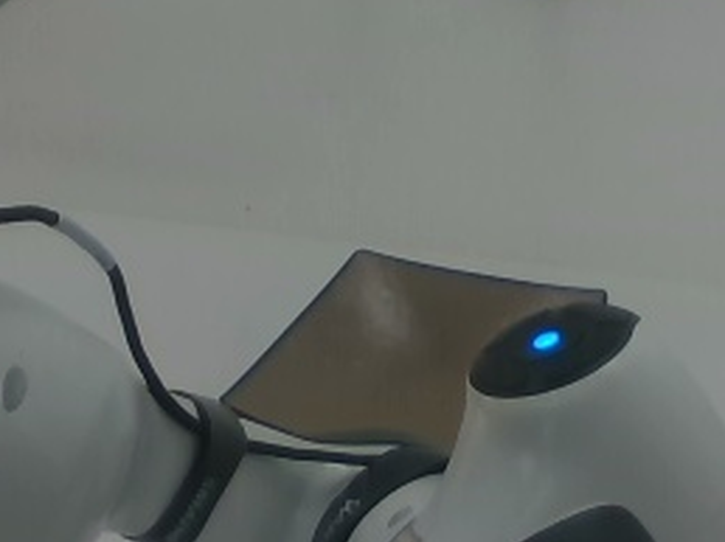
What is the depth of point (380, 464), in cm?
73.0
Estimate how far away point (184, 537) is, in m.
0.70
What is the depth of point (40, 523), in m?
0.54
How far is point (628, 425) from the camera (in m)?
0.65
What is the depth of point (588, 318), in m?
0.67
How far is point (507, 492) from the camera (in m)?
0.65
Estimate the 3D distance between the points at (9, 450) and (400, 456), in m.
0.25
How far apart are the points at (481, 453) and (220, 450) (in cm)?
11.1
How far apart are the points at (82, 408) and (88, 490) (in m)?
0.03
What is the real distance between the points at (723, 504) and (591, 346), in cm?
8.7
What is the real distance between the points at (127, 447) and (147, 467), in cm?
10.5
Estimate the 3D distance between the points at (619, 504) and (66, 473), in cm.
22.8
